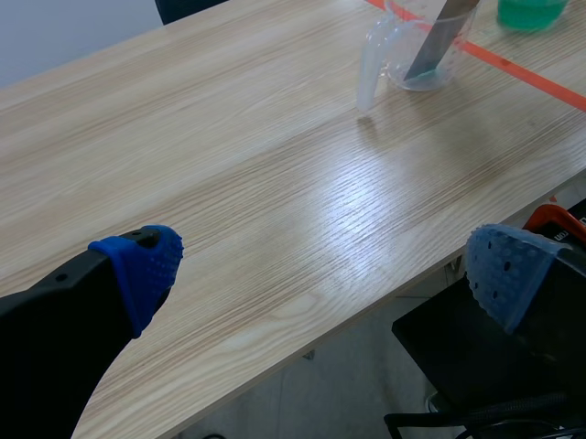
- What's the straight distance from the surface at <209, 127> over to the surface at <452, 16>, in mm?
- 278 mm or so.
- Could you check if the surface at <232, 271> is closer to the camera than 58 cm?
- Yes.
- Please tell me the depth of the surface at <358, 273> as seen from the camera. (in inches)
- Around 11.3 in.
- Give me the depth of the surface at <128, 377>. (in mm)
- The surface at <128, 377> sits about 262 mm away.
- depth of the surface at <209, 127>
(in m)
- The camera is 0.422 m from the surface at <209, 127>.
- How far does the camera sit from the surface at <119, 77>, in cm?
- I'd say 51.9 cm.
